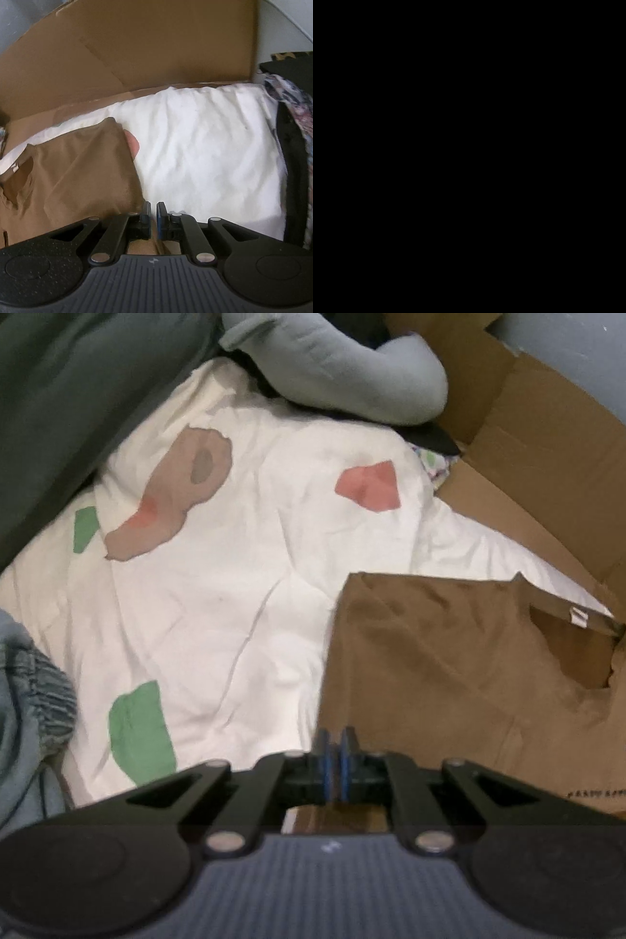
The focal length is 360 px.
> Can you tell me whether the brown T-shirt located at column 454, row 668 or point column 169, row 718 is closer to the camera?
Point column 169, row 718
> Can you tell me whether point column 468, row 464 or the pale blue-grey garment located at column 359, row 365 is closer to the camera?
The pale blue-grey garment located at column 359, row 365
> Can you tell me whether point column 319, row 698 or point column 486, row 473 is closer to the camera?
Point column 319, row 698
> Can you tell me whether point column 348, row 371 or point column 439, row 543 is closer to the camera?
Point column 348, row 371
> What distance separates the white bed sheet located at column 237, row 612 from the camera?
10.1 in
